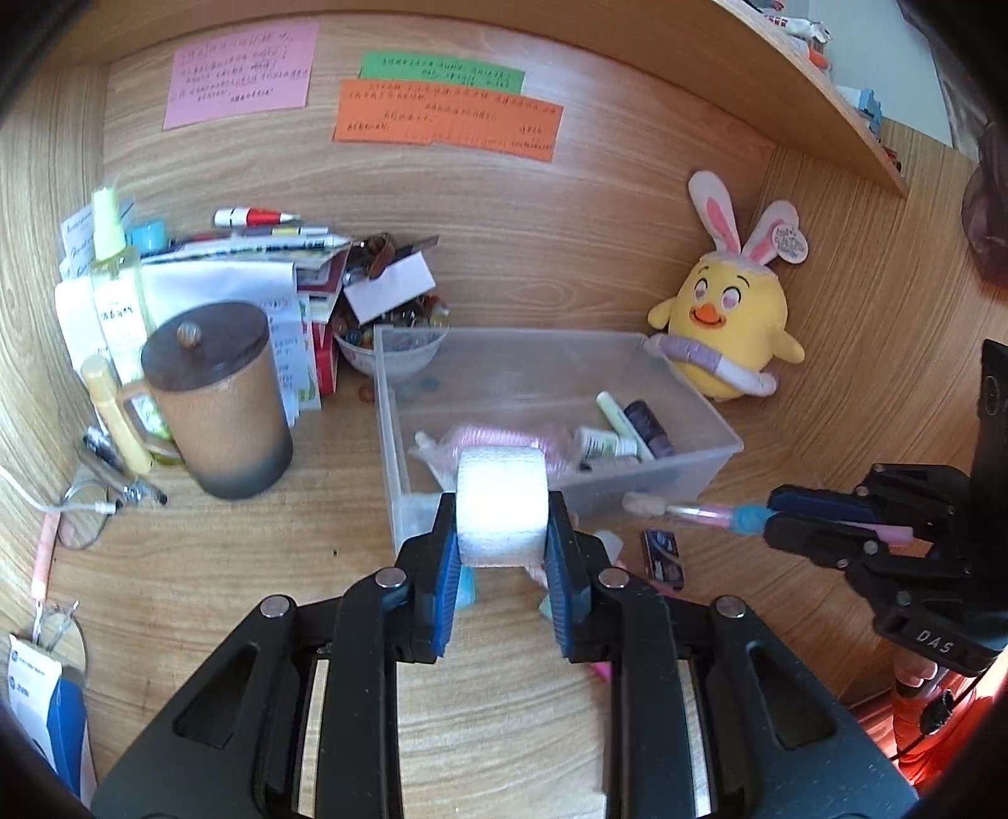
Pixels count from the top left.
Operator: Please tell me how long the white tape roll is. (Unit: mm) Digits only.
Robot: 37
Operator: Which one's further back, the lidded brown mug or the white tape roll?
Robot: lidded brown mug
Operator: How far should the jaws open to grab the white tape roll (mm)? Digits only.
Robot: 26
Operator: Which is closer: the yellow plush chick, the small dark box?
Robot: small dark box
